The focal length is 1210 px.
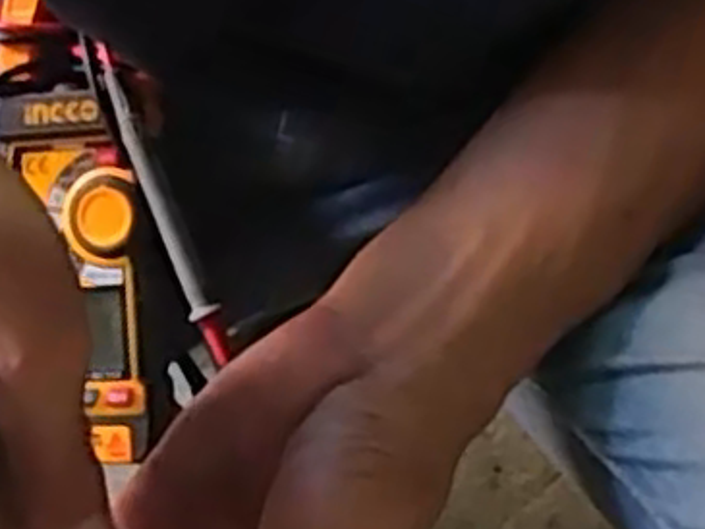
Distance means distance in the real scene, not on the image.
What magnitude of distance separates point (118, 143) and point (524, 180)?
0.148 m

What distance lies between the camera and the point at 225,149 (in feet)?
1.453

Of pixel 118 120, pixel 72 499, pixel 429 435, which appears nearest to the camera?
pixel 72 499

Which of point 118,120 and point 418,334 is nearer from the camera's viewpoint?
point 418,334

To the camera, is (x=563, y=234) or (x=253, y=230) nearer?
(x=563, y=234)

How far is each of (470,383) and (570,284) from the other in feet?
0.139

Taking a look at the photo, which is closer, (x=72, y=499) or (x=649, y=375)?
(x=72, y=499)

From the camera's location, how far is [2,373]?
0.286m

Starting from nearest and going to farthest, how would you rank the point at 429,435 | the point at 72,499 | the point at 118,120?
the point at 72,499 < the point at 429,435 < the point at 118,120

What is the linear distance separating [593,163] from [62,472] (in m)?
0.171

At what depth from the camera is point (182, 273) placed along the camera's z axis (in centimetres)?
42.2

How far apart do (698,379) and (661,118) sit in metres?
0.077

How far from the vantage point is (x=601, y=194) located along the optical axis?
35.2 centimetres

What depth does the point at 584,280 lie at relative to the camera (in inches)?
14.14

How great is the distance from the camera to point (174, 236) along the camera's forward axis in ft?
1.383

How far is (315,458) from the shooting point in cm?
33.6

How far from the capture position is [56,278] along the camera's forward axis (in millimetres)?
294

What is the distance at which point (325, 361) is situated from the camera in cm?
35.0

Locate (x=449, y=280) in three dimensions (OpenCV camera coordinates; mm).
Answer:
(29, 5, 356)

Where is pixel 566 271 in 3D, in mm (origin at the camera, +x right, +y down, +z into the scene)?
(64, 2, 357)

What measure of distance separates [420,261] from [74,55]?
6.17 inches

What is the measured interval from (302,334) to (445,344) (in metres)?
0.042

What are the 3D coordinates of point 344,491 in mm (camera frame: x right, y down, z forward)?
(-2, 63, 331)
